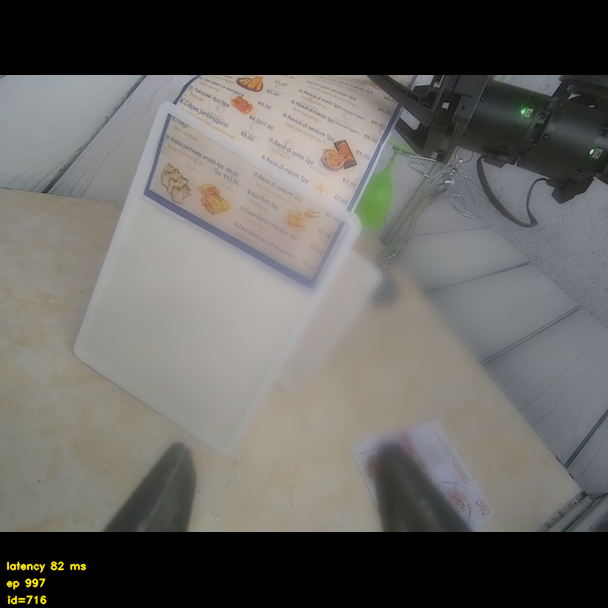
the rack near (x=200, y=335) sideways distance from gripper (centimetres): left: 8
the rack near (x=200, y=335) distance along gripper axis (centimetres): 23
